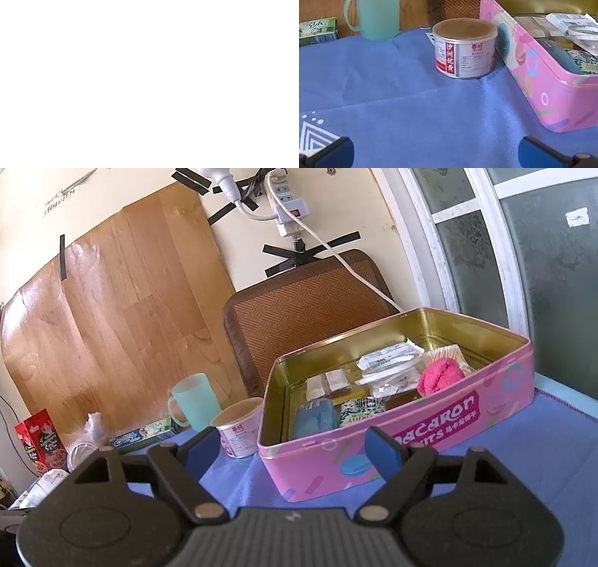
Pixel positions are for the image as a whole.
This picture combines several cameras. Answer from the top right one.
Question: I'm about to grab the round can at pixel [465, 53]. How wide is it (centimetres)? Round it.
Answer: 8 cm.

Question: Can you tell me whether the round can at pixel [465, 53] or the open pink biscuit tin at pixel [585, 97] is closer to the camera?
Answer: The open pink biscuit tin.

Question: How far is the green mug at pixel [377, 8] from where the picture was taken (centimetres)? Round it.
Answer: 45 cm.

